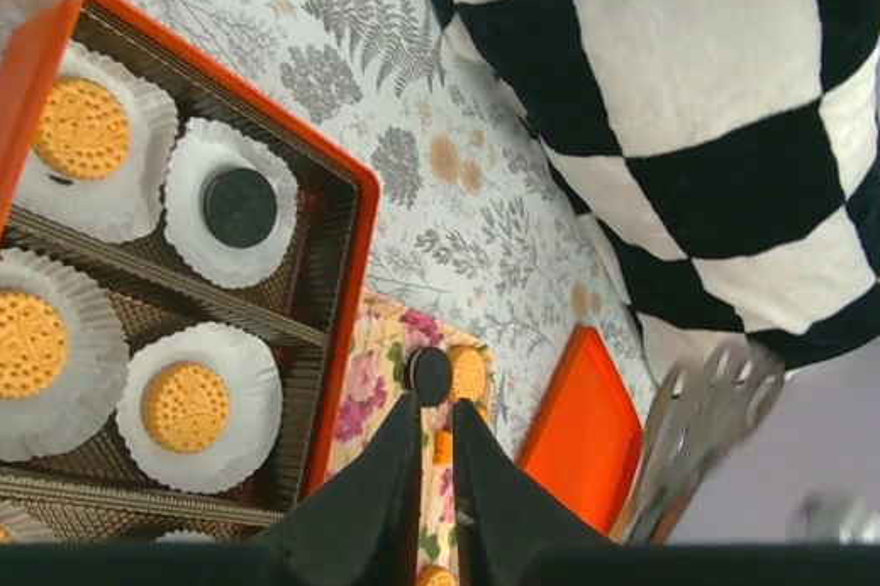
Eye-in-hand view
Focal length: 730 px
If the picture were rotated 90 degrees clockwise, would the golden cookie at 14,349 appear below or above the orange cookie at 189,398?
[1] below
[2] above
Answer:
2
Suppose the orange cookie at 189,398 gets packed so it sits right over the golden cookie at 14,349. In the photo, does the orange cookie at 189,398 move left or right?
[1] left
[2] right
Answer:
1
